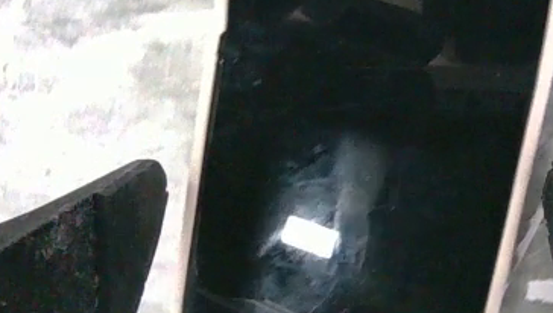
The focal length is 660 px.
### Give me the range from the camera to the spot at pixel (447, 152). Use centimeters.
14

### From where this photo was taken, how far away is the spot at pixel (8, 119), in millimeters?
184

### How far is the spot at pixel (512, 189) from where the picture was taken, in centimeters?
14

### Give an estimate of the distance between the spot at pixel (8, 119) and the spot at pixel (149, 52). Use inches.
2

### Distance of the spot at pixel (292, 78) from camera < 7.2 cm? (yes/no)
no

